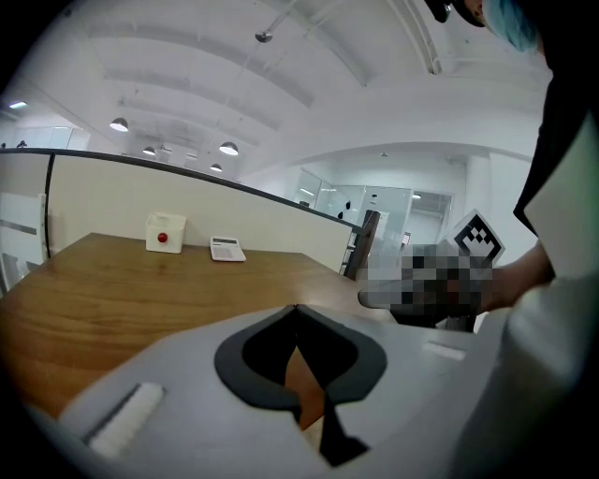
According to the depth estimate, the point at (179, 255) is 0.37 metres from the camera.
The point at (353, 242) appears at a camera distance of 1.53 metres.
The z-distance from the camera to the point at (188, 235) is 0.46 metres.
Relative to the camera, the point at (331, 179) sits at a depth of 4.34 metres.
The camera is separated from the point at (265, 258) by 0.59 metres.
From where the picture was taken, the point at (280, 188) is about 3.68 metres away.
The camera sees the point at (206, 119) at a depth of 2.76 metres.
